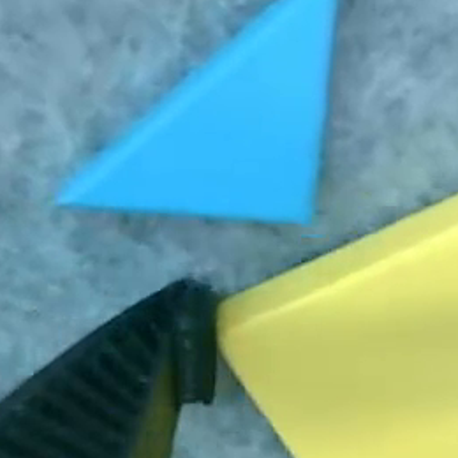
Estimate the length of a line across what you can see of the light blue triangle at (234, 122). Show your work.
Physical size: about 2.4 cm
Edges: (190, 71), (312, 210)
Size in the image = sqrt((312 - 190)^2 + (210 - 71)^2) = 185 px
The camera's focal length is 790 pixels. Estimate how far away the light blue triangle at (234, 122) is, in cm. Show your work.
Distance = focal length * physical size / size in the image = 790 * 2.4 / 185 = 10.2 cm
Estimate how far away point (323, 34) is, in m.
0.095
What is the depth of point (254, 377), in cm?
11.5
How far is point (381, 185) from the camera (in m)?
0.112
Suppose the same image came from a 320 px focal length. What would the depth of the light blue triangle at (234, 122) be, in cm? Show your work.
Distance = focal length * physical size / size in the image = 320 * 2.4 / 185 = 4.2 cm
